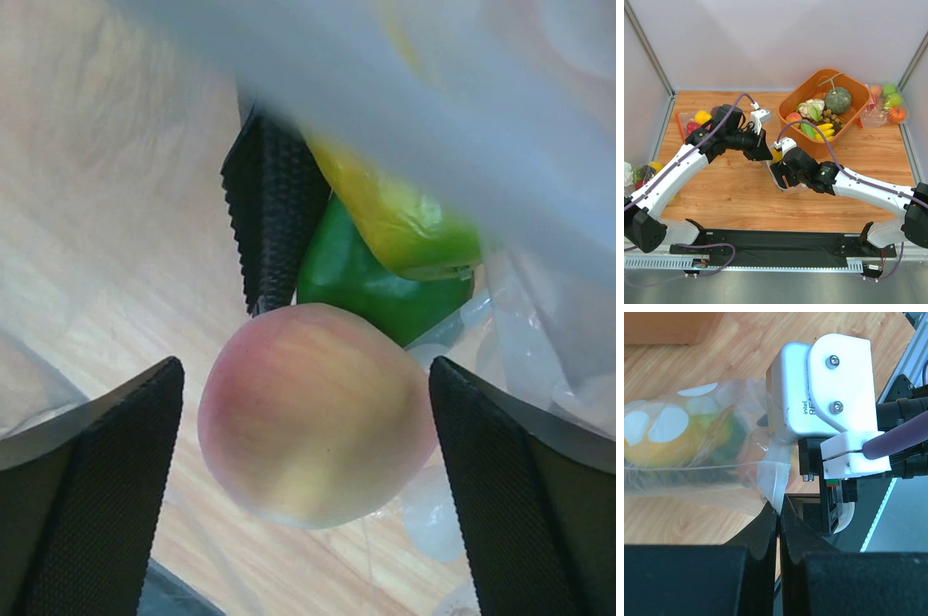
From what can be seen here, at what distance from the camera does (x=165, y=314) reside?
0.270m

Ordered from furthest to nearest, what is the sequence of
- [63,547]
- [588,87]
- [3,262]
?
[3,262] > [588,87] > [63,547]

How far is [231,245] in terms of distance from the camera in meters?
0.264

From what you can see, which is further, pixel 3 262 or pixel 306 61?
pixel 3 262

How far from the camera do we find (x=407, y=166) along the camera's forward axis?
247 mm

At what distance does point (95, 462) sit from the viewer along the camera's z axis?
3.58 inches

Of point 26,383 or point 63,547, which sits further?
point 26,383

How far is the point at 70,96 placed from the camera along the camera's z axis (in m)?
0.262

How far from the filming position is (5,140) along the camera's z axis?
0.266m

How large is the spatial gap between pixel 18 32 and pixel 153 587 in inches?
12.37

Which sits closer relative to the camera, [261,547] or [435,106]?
[435,106]

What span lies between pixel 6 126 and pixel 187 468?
211mm

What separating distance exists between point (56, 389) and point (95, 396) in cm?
2.3

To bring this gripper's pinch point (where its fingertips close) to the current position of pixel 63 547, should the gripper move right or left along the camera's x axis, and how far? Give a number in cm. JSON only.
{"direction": "left", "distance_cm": 3.9}

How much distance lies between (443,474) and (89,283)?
0.717ft

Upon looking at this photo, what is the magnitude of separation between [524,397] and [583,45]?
178mm

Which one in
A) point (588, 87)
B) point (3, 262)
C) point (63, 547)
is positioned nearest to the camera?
point (63, 547)

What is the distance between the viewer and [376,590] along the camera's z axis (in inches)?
10.93

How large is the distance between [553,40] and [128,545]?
27.7 centimetres

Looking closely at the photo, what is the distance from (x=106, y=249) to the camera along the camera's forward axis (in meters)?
0.269

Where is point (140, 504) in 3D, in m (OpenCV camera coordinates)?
(-0.039, 0.045, 0.114)

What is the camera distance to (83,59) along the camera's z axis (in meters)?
0.260

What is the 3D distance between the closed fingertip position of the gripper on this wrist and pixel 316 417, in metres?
0.015

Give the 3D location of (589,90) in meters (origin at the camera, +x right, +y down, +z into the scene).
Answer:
(0.139, -0.107, 0.241)

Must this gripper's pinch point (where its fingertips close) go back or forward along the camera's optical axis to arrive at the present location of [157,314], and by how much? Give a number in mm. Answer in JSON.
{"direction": "forward", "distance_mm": 121}

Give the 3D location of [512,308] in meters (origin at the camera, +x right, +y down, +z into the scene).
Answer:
(0.105, 0.000, 0.254)

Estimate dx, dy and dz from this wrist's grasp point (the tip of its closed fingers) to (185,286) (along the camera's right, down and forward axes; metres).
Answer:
(-0.065, -0.032, 0.119)
